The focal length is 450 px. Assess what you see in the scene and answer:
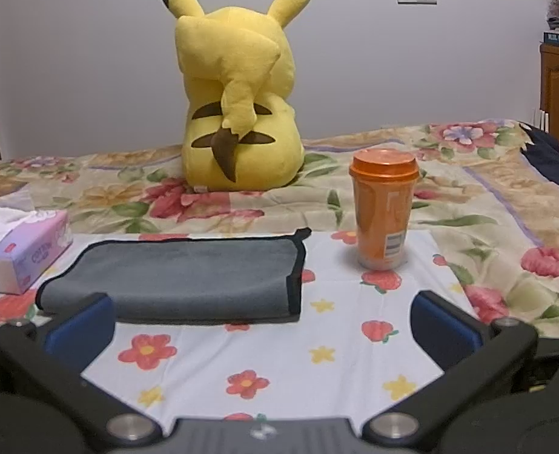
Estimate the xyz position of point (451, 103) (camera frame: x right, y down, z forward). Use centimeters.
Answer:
(73.4, -51.0, 175.3)

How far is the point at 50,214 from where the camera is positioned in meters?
0.584

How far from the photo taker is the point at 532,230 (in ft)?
2.019

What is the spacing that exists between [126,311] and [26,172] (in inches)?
28.63

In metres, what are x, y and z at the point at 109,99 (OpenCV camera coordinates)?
(-0.726, -0.537, 1.768)

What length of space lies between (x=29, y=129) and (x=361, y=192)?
6.132 ft

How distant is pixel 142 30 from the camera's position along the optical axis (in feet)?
5.384

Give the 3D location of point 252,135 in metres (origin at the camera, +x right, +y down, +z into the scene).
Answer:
(-0.049, -0.165, 0.798)

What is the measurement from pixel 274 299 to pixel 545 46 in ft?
5.922

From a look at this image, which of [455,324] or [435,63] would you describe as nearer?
[455,324]

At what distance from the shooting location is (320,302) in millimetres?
472

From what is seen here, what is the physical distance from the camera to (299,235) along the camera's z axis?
61.5cm

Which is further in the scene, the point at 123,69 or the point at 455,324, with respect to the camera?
the point at 123,69

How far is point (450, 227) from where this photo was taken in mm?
635

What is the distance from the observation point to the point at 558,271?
511 millimetres

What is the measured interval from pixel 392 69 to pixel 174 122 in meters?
0.934

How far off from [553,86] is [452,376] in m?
1.970

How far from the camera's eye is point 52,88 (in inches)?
68.52

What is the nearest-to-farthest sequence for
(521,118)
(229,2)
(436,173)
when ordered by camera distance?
(436,173) < (229,2) < (521,118)

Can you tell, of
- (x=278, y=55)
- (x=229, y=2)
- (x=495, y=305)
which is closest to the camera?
(x=495, y=305)

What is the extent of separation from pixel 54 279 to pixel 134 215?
0.993 feet

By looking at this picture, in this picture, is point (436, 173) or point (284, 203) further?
point (436, 173)

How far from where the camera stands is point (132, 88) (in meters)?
1.747
